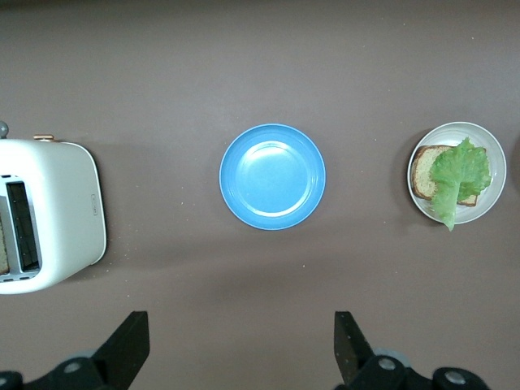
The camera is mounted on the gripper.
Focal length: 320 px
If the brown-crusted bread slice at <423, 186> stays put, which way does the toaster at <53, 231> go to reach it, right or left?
right
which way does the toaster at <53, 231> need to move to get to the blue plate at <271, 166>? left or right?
right
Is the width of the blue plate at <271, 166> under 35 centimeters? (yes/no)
yes
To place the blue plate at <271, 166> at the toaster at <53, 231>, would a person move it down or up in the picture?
down
